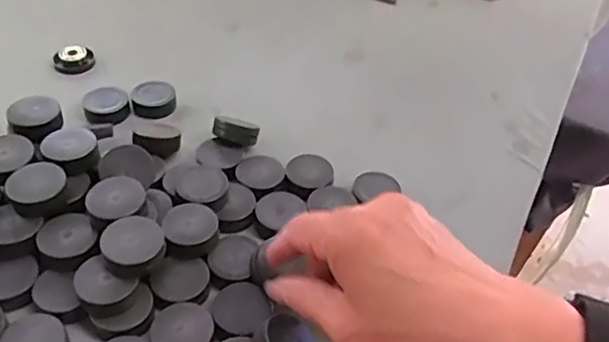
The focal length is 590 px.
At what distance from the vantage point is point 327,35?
1.842 feet

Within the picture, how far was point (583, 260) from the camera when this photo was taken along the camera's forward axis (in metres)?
1.39

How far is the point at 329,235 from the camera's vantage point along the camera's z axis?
262 millimetres

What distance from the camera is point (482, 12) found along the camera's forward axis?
0.62m

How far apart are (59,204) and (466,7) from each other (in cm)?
46.5

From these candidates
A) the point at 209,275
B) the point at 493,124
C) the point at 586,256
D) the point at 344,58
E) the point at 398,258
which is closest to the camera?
the point at 398,258

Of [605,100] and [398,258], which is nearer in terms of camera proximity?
[398,258]

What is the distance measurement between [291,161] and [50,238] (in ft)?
0.53

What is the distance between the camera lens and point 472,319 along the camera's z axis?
23.7cm

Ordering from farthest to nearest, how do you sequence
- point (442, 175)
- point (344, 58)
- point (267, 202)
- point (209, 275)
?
point (344, 58)
point (442, 175)
point (267, 202)
point (209, 275)

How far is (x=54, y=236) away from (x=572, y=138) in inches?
28.86

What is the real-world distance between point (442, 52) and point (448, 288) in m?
0.37

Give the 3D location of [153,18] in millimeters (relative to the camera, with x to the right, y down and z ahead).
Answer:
(-142, -143, 553)

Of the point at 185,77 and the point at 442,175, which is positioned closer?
the point at 442,175

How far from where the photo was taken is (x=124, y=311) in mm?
316

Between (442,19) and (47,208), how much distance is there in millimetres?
435

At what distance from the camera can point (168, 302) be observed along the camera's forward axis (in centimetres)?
32.6

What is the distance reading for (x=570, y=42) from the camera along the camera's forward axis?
576 millimetres

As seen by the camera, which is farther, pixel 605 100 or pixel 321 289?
pixel 605 100

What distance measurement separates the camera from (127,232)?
12.75 inches

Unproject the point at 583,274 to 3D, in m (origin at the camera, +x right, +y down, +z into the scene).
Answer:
(0.641, 0.236, 1.335)

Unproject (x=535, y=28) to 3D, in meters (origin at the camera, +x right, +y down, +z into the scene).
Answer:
(0.233, -0.144, 0.589)

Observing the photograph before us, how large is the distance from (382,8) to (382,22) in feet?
0.09
